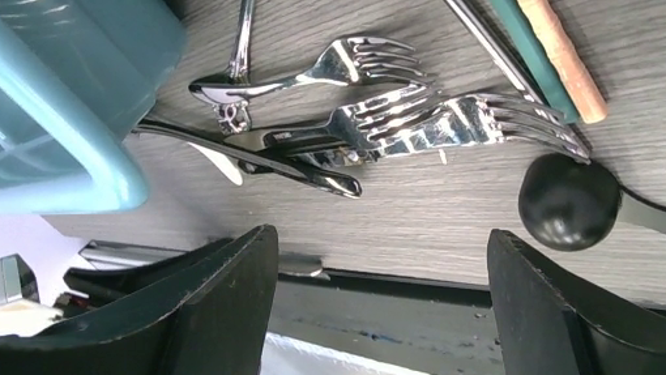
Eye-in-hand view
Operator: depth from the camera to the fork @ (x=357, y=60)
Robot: about 20.7 cm
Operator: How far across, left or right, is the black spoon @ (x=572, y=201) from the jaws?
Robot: right 6.9 cm
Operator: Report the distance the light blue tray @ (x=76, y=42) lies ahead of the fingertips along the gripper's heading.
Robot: about 6.1 cm
